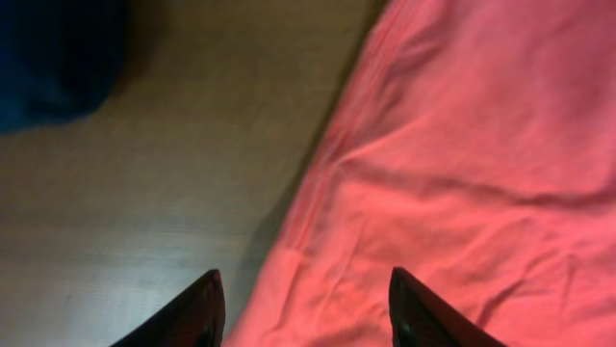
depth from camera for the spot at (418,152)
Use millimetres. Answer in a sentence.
Along the camera's viewing axis, the spot at (418,152) is 159 millimeters out.

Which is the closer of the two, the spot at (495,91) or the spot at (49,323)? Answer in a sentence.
Looking at the spot at (495,91) and the spot at (49,323), what sits nearer the lens is the spot at (495,91).

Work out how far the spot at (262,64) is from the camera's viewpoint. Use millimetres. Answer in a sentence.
From the lens, the spot at (262,64) is about 163 millimeters away.

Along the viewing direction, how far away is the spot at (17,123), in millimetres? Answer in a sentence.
The z-distance from the camera to the spot at (17,123) is 149 millimeters.

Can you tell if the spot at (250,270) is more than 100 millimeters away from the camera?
yes

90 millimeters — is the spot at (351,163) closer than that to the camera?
no

